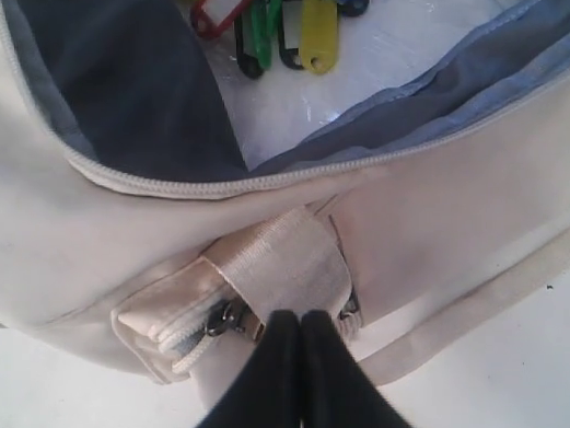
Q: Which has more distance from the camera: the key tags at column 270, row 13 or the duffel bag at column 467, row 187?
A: the key tags
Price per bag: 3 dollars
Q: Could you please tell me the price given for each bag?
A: The price given is 3 dollars per bag.
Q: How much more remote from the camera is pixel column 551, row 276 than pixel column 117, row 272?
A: 161 mm
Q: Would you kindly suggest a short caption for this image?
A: Pale bag with colourful tags inside
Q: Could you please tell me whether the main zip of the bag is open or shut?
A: The main zip of the bag is open.
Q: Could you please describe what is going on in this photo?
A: A pale pinkish-beige fabric bag with a zip and a strap lies on a white surface, with a dark gripper reaching in from the bottom edge. Inside the bag there is a dark lining, some clear plastic, and several colourful plastic tags in red, green and yellow.
